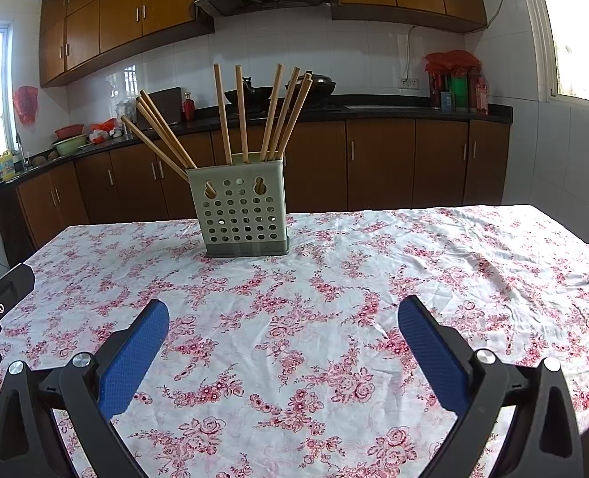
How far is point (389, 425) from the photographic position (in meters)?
0.173

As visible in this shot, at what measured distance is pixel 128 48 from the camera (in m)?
1.409

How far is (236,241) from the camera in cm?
40.6

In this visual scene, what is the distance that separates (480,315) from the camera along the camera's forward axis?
255 millimetres

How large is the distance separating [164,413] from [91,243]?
45.1 centimetres

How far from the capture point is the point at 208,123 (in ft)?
4.768

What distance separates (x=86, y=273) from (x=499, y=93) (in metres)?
2.307

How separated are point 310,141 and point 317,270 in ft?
4.012

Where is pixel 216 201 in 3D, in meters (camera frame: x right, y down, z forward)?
(-0.109, -0.051, 0.373)

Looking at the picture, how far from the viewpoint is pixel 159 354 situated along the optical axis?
24.6 centimetres

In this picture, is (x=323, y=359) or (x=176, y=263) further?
(x=176, y=263)

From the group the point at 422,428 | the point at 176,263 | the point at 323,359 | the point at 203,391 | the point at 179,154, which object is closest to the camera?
the point at 422,428

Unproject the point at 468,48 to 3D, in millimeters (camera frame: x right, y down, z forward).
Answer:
(1442, -1503, 1499)

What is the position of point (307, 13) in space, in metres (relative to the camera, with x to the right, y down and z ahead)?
(0.112, -1.644, 1.521)

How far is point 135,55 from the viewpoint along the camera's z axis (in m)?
1.638

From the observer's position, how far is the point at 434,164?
1.481 meters

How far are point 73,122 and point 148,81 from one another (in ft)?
3.259

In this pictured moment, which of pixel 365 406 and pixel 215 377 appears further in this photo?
pixel 215 377

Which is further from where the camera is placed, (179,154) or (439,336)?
(179,154)

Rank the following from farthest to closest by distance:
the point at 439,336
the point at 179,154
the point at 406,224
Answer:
1. the point at 406,224
2. the point at 179,154
3. the point at 439,336

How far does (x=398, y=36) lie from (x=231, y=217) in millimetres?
2102

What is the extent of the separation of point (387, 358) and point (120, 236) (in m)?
0.537

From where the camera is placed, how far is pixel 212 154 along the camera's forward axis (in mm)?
1487
